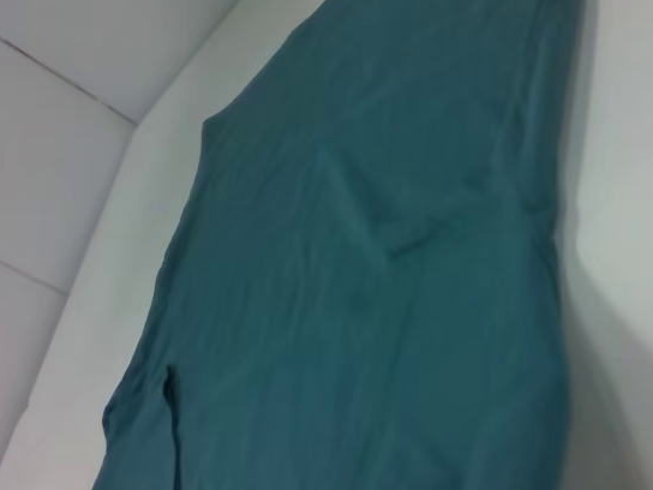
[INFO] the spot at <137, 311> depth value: 0.805 m
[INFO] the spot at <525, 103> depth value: 0.385 m
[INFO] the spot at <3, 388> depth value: 1.051 m
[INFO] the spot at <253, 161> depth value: 0.716 m
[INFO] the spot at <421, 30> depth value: 0.531 m
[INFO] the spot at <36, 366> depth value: 1.095 m
